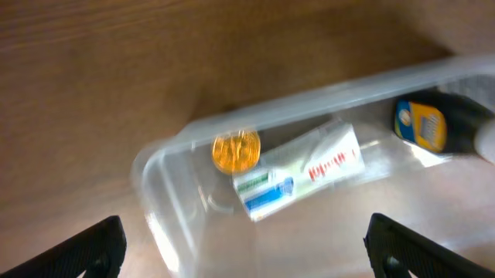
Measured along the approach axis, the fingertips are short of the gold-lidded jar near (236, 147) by 11.1 cm.
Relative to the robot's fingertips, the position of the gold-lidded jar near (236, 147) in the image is higher.
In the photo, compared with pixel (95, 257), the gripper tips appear higher.
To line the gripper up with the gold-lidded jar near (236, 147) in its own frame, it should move 0.9 cm to the left and 2.4 cm down.
